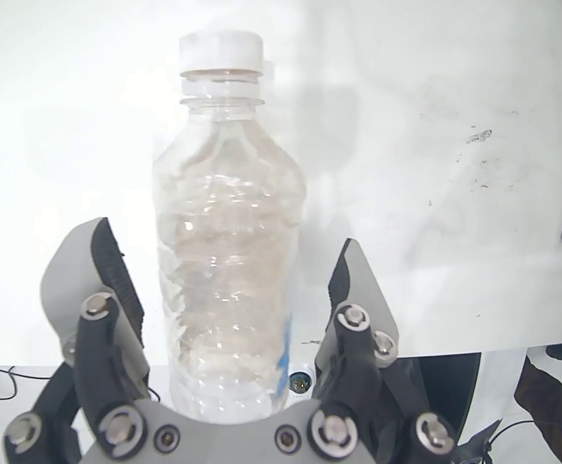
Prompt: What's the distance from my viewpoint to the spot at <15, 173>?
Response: around 0.135 m

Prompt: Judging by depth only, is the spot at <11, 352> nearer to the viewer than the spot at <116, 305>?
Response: no

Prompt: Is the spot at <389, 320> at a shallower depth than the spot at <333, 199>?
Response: yes

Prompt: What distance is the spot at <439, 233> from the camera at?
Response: around 0.180 m

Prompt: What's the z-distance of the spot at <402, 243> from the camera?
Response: around 0.180 m

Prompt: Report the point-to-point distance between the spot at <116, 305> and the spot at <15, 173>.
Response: around 0.127 m

